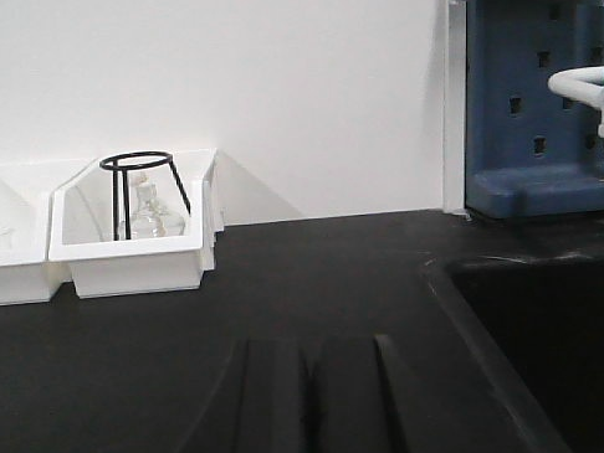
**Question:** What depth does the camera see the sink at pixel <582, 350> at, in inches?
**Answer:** 27.3

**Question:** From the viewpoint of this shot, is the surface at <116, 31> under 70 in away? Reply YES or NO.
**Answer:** YES

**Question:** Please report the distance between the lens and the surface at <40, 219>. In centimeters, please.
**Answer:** 64.8

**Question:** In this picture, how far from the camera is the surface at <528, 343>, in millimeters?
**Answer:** 687

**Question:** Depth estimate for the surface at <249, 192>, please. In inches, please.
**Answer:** 34.3

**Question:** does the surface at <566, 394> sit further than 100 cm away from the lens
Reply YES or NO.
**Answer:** NO

